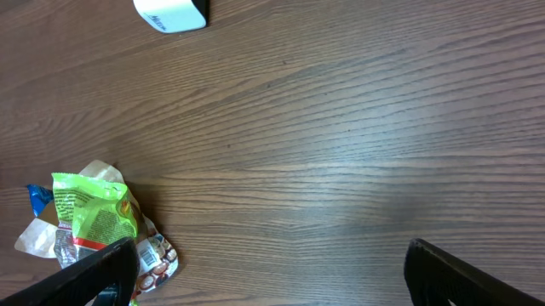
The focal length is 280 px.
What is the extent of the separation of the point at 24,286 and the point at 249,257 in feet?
1.545

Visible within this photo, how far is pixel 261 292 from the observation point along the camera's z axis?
1.148ft

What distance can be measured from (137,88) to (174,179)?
0.539 ft

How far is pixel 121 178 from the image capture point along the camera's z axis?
1.438ft

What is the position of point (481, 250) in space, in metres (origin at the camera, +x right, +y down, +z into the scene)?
(0.210, 0.098, 0.271)

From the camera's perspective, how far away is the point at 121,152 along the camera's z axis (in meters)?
0.446

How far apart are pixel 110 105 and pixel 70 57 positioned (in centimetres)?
14.7

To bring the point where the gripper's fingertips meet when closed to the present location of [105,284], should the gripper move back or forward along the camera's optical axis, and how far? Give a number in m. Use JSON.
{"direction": "back", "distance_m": 0.017}

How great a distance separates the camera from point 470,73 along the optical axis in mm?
284

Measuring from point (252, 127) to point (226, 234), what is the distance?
0.483ft

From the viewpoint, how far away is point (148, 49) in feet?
1.439

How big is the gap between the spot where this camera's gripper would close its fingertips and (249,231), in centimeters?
27.5

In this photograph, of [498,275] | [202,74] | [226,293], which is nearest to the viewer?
[498,275]

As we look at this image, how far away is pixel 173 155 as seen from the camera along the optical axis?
1.341 ft

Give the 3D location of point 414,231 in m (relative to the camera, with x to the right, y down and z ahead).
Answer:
(0.154, 0.086, 0.293)

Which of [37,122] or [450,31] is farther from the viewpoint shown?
[37,122]

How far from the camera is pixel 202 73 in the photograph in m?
0.400

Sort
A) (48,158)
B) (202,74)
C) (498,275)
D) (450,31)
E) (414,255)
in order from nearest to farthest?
1. (414,255)
2. (498,275)
3. (450,31)
4. (202,74)
5. (48,158)

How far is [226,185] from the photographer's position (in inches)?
14.78

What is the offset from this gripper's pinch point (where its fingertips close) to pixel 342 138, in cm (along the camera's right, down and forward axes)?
(8.6, -5.0, 23.0)

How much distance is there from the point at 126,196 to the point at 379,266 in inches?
12.80

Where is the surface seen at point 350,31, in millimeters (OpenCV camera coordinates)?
(96, -144, 329)

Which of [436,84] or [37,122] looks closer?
[436,84]

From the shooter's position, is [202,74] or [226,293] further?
[202,74]

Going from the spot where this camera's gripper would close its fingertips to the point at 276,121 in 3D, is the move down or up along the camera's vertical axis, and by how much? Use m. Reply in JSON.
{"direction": "up", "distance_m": 0.073}

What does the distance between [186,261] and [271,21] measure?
352mm

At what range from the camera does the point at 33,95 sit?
536 mm
